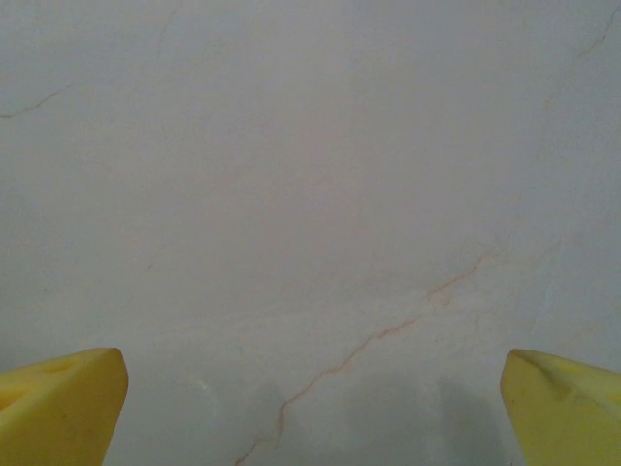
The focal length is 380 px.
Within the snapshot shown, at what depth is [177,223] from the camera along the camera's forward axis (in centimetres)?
18.8

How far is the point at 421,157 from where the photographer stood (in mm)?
180

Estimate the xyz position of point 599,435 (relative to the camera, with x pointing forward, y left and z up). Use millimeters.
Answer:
(64, -49, -34)

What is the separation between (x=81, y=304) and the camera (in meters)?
0.178

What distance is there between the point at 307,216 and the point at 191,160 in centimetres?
7.4

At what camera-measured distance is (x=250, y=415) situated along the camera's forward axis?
14.4cm

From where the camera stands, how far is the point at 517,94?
0.608 feet

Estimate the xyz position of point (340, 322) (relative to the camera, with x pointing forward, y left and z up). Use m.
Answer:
(0.154, -0.013, -0.036)

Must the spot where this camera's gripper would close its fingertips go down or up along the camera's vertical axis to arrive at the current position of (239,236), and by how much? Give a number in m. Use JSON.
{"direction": "up", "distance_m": 0.032}

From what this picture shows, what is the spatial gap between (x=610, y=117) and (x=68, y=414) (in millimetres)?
226

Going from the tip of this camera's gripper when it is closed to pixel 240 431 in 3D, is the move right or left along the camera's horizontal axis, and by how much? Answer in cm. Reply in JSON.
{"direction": "left", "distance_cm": 2.7}

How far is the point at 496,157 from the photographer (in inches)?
6.82

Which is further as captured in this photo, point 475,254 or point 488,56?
point 488,56

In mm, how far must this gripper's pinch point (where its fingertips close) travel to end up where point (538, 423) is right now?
50

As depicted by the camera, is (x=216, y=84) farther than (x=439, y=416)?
Yes

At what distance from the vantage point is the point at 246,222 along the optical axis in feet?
0.595

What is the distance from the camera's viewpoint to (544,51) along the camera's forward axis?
0.193 metres

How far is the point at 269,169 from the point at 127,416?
0.125 m

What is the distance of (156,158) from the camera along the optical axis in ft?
0.681

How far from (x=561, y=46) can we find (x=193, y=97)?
19.9cm

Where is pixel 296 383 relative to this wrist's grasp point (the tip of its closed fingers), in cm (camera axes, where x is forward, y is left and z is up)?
(5.2, 0.6, -2.4)

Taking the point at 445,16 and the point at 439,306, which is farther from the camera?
the point at 445,16

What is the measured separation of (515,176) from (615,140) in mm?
46

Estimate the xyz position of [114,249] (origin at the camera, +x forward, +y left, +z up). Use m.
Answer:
(0.188, 0.096, -0.008)

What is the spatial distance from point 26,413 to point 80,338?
12.1cm

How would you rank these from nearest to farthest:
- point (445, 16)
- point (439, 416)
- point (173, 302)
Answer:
point (439, 416), point (173, 302), point (445, 16)

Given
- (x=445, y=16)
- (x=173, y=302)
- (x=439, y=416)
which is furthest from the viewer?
(x=445, y=16)
